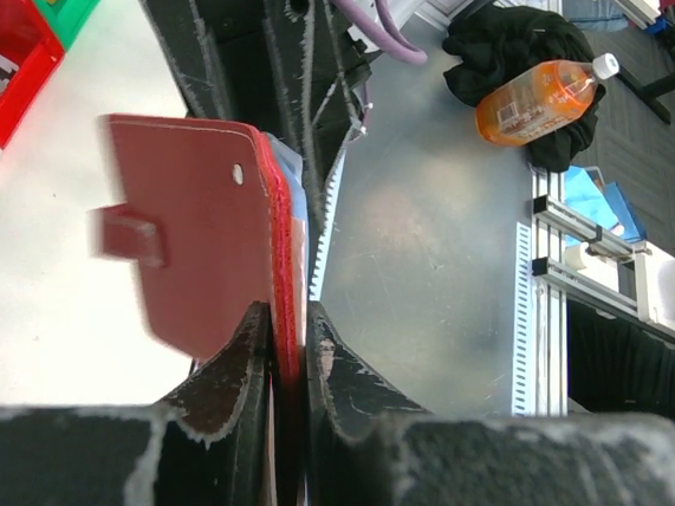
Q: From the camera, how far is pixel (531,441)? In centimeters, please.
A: 3.5cm
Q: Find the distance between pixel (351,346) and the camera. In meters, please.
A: 0.612m
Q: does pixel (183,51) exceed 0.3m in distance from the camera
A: nope
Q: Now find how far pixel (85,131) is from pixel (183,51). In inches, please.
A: 14.6in
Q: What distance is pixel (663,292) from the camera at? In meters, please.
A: 0.952m
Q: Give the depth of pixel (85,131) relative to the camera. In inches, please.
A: 19.3in
